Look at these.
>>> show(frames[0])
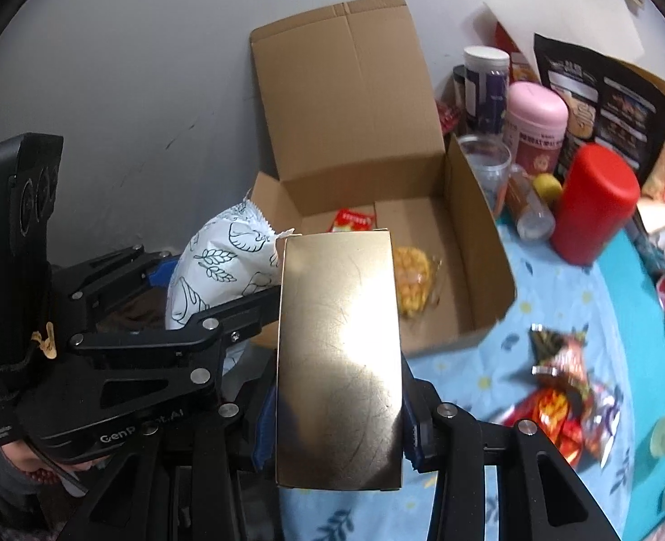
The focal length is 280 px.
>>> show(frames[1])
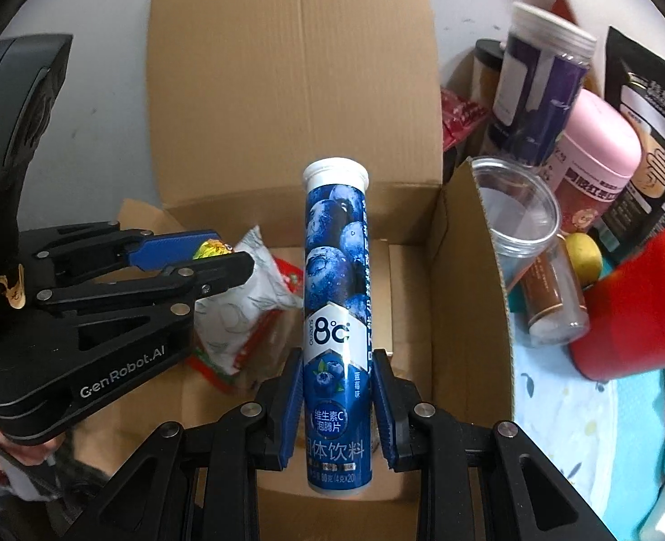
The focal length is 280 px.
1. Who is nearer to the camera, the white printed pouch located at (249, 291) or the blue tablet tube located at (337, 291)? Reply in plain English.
Should be the blue tablet tube.
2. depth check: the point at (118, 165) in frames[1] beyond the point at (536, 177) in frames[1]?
Yes.
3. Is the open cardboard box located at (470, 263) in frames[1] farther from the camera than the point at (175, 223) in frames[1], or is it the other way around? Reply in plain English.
Farther: the point at (175, 223) in frames[1]
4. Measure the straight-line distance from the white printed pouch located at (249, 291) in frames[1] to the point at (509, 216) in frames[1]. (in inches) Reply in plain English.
Close to 7.5 inches.
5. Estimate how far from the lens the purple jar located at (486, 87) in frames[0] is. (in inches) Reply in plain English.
It's 9.4 inches away.
